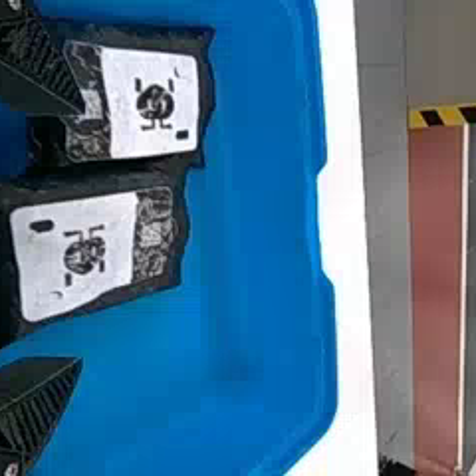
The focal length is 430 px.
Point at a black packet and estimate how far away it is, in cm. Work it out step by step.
Location: (66, 237)
Endpoints: (60, 172), (70, 316)
Size in the image = sqrt((70 - 60)^2 + (316 - 172)^2) = 144 px
Real size ≈ 7.2 cm
Distance = focal length * real size / size in the image = 430 * 7.2 / 144 = 21.5 cm
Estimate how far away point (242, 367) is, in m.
0.356
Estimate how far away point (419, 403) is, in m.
2.740
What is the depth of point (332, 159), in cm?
42.9
